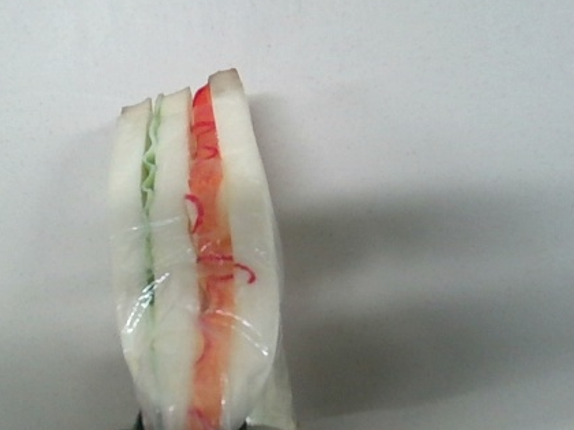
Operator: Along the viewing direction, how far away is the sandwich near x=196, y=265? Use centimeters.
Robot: About 14.1 centimeters.
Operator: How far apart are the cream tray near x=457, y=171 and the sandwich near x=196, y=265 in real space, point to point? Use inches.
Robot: About 5.9 inches.
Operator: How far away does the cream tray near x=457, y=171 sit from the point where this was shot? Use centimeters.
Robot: About 24.7 centimeters.
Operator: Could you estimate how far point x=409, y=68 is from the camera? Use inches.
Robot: About 9.3 inches.
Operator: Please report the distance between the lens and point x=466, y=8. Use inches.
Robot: About 9.3 inches.
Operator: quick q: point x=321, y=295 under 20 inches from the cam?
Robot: Yes.
